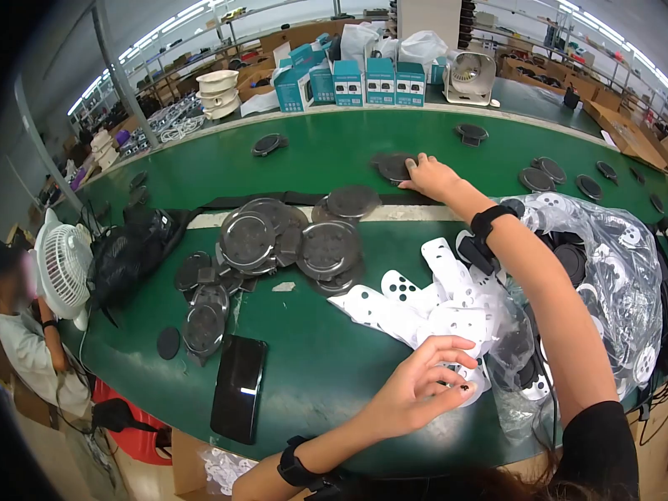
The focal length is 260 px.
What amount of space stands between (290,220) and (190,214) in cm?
28.2

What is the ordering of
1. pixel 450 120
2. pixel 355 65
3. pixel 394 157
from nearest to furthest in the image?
pixel 394 157
pixel 355 65
pixel 450 120

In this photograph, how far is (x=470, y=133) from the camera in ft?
1.703

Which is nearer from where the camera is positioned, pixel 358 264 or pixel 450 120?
pixel 358 264

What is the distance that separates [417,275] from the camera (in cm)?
36.0

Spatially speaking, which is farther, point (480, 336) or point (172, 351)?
point (172, 351)

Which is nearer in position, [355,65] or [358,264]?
[358,264]

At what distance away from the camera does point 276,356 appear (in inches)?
13.05

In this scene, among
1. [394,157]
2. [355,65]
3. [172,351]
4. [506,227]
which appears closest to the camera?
[506,227]

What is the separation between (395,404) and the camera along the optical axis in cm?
18.6

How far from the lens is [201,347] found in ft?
1.103

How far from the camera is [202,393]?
1.007ft

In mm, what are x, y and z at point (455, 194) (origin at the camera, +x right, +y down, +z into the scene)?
(178, -84, 343)

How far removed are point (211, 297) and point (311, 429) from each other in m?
0.253

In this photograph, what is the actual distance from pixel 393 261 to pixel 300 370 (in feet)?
0.687

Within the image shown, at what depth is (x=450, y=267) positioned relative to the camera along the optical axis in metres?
0.344

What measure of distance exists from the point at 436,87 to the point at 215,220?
815mm

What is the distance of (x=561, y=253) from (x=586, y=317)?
0.229m

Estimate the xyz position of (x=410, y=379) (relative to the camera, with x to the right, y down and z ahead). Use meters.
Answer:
(0.065, 0.115, 0.200)

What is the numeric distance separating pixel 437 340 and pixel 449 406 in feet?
0.221

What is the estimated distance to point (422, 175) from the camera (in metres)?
0.403

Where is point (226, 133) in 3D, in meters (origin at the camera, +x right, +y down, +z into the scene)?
(-0.429, -0.444, 0.855)

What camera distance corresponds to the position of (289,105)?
0.698 m
